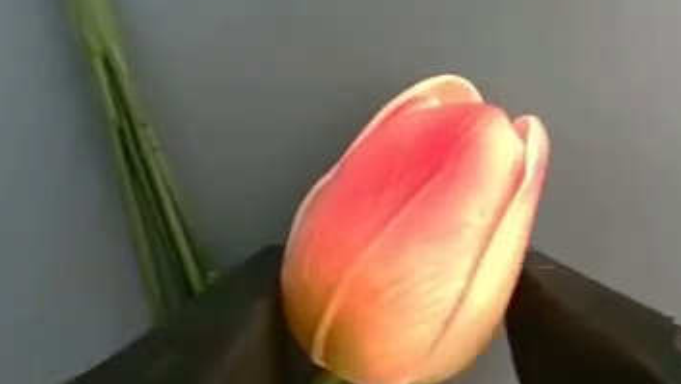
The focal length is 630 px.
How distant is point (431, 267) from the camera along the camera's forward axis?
8.0 centimetres

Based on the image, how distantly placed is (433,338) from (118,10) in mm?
72

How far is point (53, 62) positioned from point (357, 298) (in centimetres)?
6.5

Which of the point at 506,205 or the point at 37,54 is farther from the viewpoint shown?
the point at 37,54

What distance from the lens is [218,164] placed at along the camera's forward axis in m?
0.106

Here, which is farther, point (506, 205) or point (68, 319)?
point (68, 319)

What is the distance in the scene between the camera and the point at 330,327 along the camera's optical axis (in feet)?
0.273

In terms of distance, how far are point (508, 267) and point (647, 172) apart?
0.044 m

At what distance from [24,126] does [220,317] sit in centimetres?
5.3

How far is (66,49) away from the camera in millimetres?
103

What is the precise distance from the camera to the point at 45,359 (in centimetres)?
10.8

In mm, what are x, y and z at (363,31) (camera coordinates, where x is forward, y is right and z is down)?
(106, 4, -27)

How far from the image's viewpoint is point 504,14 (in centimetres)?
10.7

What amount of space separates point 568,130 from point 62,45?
0.087 m

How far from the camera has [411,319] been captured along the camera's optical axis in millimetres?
81

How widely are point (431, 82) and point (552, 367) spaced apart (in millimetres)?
43

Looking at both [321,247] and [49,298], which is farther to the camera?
[49,298]

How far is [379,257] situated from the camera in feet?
0.266

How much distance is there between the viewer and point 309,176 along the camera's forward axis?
10.8 centimetres

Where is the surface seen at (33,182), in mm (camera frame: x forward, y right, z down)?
(105, -51, -2)

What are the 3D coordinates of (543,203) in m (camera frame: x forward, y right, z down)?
(0.111, 0.036, 0.002)
